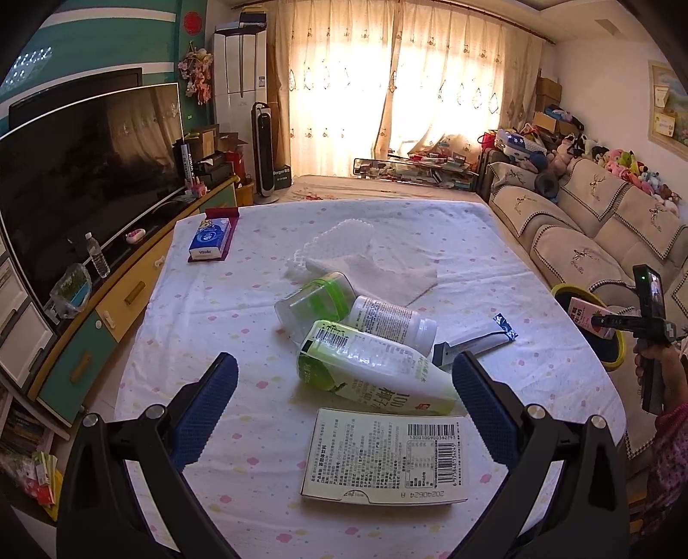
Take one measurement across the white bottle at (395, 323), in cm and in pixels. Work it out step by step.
True size ≈ 8.2 cm
Edges: (352, 307), (434, 338)
Size in pixels = √((434 − 352)² + (338 − 307)²) = 88 px
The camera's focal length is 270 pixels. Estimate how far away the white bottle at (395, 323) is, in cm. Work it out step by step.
Depth = focal length × true size ÷ size in pixels = 270 × 8.2 ÷ 88 = 25.2 cm
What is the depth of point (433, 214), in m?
0.495
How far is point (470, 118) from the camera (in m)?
2.138
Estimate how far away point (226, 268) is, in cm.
36.1
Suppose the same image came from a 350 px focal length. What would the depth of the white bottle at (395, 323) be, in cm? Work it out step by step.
Depth = focal length × true size ÷ size in pixels = 350 × 8.2 ÷ 88 = 32.6 cm
